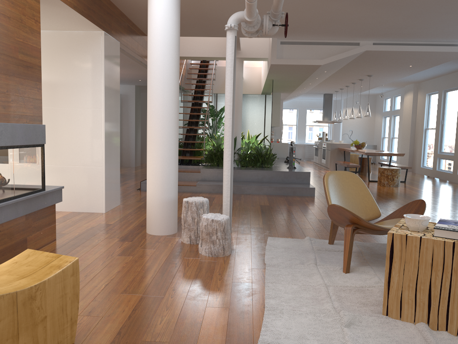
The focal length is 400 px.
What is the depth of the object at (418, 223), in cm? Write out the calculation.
Edge pixels: (403, 215), (430, 219)
Real span ≈ 16.3 cm
Span in the image = √((430 − 403)² + (219 − 215)²) = 27 px
Distance = focal length × real span ÷ span in the image = 400 × 16.3 ÷ 27 = 241.5 cm
